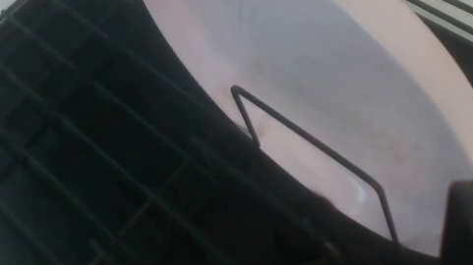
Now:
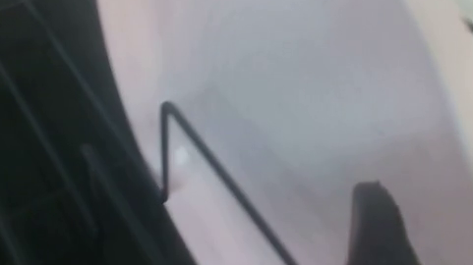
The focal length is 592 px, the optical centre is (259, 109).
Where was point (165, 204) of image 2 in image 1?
[260, 148]
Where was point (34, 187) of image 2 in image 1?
[163, 166]
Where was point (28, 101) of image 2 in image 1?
[130, 105]
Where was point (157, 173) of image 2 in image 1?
[245, 127]
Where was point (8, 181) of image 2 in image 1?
[143, 168]
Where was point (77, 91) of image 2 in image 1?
[162, 85]
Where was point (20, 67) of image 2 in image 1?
[113, 81]
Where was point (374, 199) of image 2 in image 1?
on the gripper
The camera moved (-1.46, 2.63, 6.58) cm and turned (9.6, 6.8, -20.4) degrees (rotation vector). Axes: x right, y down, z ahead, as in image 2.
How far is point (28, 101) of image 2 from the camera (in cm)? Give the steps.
In image 1: (130, 105)
Lens distortion: small
Without the rotation = (130, 105) rotated by (-9.6, -6.8, 20.4) degrees = (46, 145)
Shift in y = 145 - 101 = 44 px
Pixels from centre = 145 - 109 = 36 px
Depth = (focal length * move down - pixels from centre * move ahead) / shift = (592 * 2.63 - 36 * 6.58) / 44 = (1556.96 - 236.88) / 44 = 1320.08 / 44 = 30.0 cm
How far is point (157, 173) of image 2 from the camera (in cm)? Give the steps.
In image 1: (245, 127)
Lens distortion: small
Without the rotation = (245, 127) rotated by (-9.6, -6.8, 20.4) degrees = (151, 208)
Shift in y = 208 - 173 = 35 px
Pixels from centre = 208 - 109 = 99 px
Depth = (focal length * move down - pixels from centre * move ahead) / shift = (592 * 2.63 - 99 * 6.58) / 35 = (1556.96 - 651.42) / 35 = 905.54 / 35 = 25.9 cm
